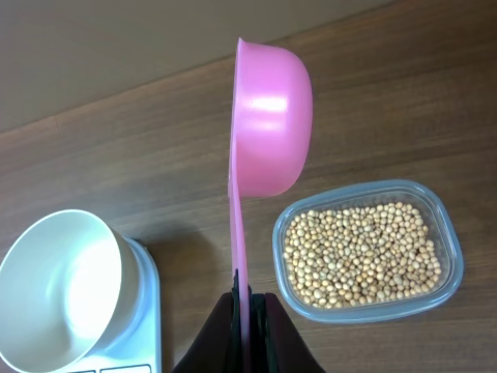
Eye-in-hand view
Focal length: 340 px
For the scale located at (133, 353) versus the bowl located at (368, 195), closer to the camera is the bowl.
The span of the bowl located at (368, 195) from edge to edge is 16 centimetres.
The distance separating the scale located at (133, 353) and the bowl located at (368, 195) is roughly 31 centimetres.
